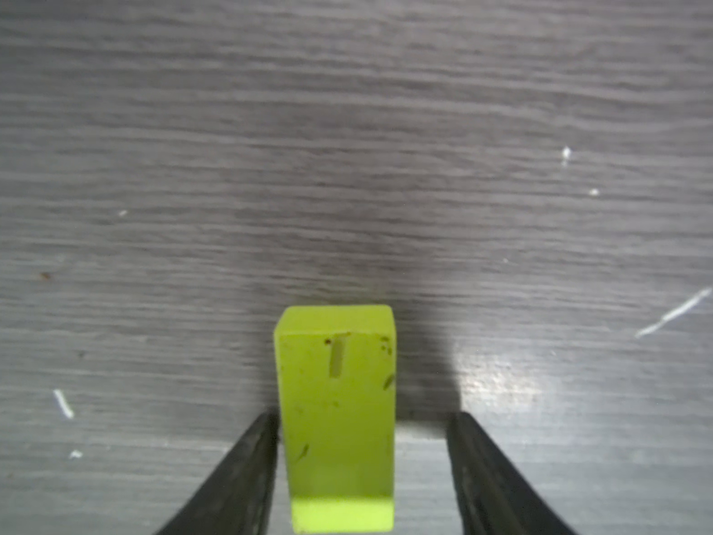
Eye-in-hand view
Compute the left/right, up/down and forward/back components of the move to the lime foot block located at (333, 343), in the hand frame.
[A] 1 cm to the left / 4 cm up / 1 cm back [B] 1 cm to the left / 4 cm down / 1 cm back
Answer:
[A] 1 cm to the left / 4 cm up / 1 cm back
